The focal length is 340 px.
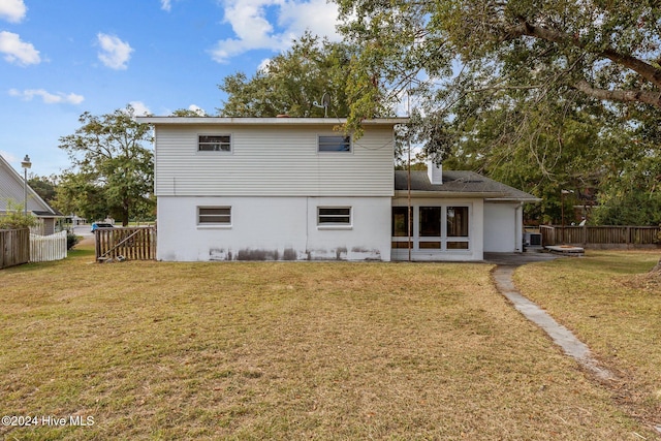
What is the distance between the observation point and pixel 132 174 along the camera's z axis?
21.7m

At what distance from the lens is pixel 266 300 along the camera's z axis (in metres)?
6.72

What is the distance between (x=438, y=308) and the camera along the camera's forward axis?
6234mm

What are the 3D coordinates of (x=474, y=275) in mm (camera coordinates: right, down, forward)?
(4095, 1556, 9758)

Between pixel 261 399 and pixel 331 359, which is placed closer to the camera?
pixel 261 399

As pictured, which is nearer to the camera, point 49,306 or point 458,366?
point 458,366

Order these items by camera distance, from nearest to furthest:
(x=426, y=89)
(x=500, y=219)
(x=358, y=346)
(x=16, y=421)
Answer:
(x=16, y=421) → (x=358, y=346) → (x=426, y=89) → (x=500, y=219)

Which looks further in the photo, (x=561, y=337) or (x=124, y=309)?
(x=124, y=309)

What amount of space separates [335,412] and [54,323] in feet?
15.5

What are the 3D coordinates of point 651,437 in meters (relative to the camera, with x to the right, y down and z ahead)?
(2.34, 1.59, 2.51)

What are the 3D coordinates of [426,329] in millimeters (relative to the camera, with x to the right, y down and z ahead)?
(1381, 1583, 4965)

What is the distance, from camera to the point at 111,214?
75.7ft

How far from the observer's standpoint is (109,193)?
2139 centimetres

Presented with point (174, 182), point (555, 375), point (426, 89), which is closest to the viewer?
point (555, 375)

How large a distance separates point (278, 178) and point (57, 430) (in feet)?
34.5

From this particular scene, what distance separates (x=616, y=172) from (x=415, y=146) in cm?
807

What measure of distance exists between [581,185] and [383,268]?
18.5 meters

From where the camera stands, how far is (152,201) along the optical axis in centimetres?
2347

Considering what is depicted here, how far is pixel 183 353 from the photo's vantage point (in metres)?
3.99

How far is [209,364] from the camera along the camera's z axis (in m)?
3.71

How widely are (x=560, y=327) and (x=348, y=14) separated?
351 inches

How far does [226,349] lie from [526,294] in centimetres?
641

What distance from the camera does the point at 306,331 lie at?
4.84 metres
